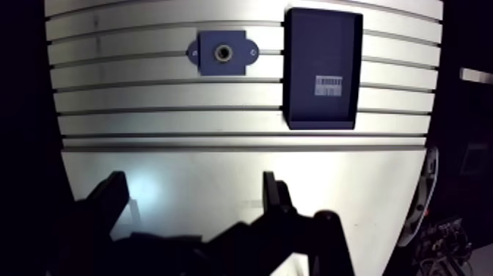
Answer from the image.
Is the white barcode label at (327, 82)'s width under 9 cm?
Yep
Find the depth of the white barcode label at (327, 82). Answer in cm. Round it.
Approx. 48 cm
